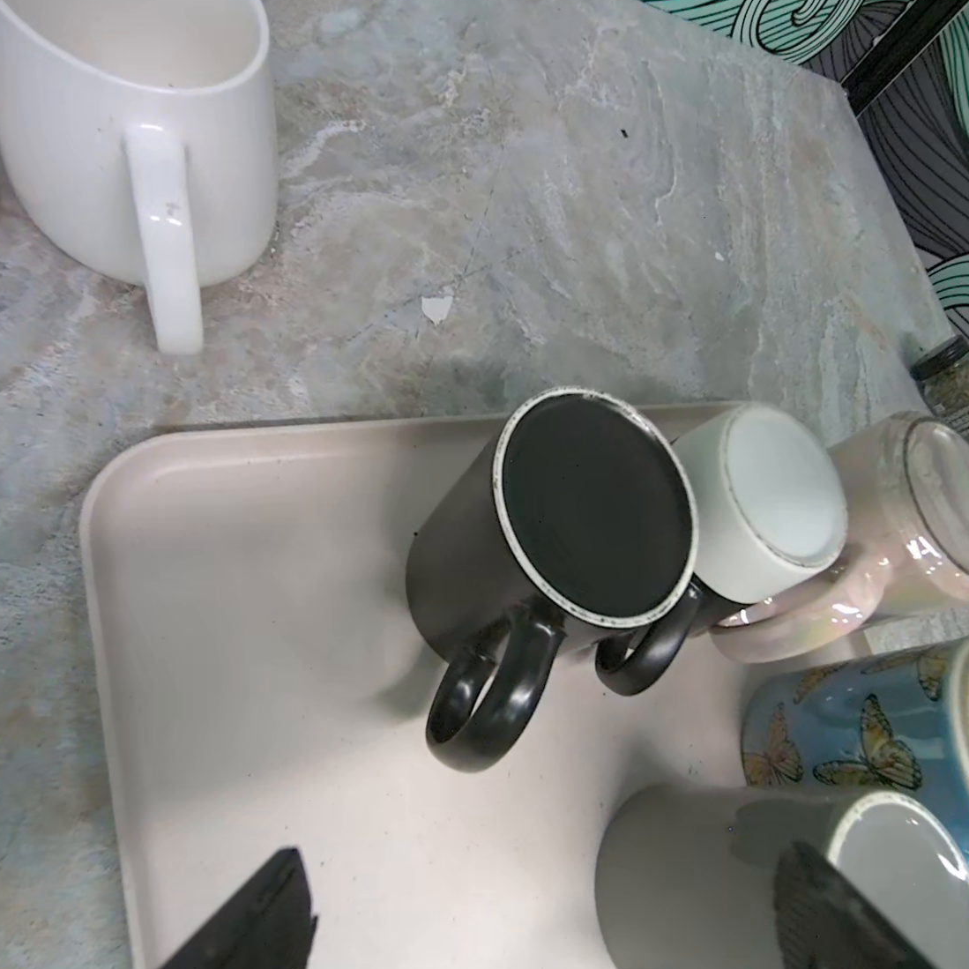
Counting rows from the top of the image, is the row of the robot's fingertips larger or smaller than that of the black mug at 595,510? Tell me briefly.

The row number is larger for the robot's fingertips.

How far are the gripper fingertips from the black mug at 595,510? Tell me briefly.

It measures 116 millimetres.

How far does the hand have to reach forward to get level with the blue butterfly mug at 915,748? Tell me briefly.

Looks like 108 millimetres.

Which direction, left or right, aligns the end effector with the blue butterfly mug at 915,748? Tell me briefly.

right

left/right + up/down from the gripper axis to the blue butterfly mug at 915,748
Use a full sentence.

It's 148 millimetres to the right and 86 millimetres down in the gripper's frame.

